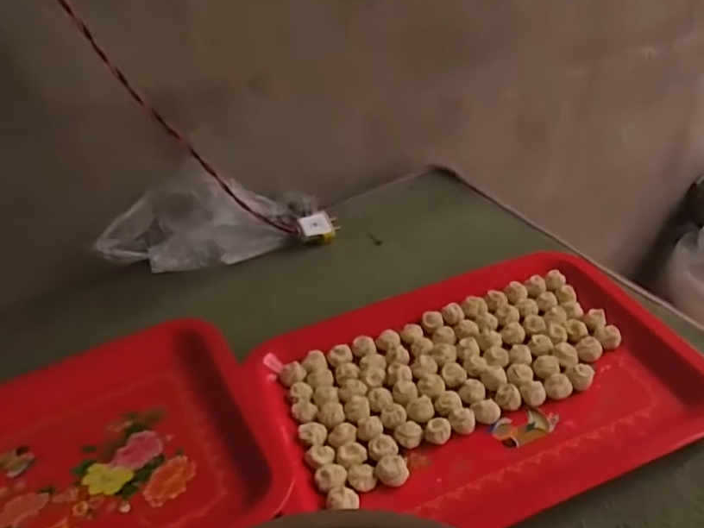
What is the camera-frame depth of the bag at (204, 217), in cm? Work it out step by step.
Edges: (94, 249), (316, 203)
Actual size across the line of sight: about 26.6 cm
Size in pixels = sqrt((316 - 94)^2 + (249 - 203)^2) = 227 px
Focal length: about 600 px
Depth = focal length * actual size / size in pixels = 600 * 26.6 / 227 = 70.3 cm
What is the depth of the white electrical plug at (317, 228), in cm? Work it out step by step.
Edges: (298, 227), (337, 227)
Actual size across the line of sight: about 4.9 cm
Size in pixels = 337 - 298 = 39 px
Depth = focal length * actual size / size in pixels = 600 * 4.9 / 39 = 75.4 cm
